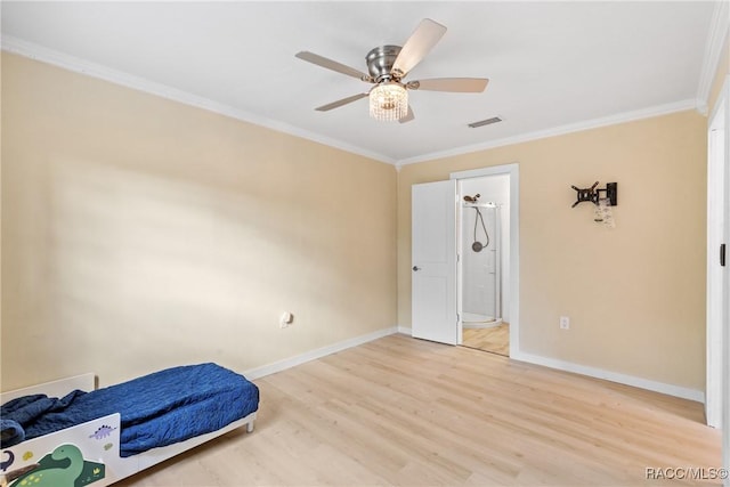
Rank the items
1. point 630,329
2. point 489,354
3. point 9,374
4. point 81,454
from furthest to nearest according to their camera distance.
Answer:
1. point 489,354
2. point 630,329
3. point 9,374
4. point 81,454

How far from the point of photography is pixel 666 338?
9.12 feet

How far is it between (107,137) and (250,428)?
2.13 meters

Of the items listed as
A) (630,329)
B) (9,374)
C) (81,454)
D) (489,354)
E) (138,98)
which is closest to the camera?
(81,454)

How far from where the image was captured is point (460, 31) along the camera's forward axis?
1781 mm

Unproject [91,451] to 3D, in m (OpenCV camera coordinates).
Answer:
(-1.30, 0.99, 1.63)

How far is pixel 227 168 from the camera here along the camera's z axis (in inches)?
113

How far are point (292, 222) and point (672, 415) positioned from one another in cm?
333

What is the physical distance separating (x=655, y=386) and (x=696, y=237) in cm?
124

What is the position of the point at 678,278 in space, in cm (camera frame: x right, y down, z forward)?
(250, 28, 273)

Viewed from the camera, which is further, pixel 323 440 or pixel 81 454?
pixel 323 440

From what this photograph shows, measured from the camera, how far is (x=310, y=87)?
244cm

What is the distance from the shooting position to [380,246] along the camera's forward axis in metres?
4.38

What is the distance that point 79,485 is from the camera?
1.59 m

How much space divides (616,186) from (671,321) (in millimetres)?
1178

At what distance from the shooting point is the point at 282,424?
7.60 feet

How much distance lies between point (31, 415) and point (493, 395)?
9.52ft

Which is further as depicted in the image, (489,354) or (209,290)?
(489,354)

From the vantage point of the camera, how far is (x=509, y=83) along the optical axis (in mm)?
2369

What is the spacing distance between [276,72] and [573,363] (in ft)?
11.6

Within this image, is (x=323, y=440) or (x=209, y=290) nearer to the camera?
(x=323, y=440)

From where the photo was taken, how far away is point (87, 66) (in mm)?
2160

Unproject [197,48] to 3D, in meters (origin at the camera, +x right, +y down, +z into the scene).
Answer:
(-0.97, -1.13, 1.98)
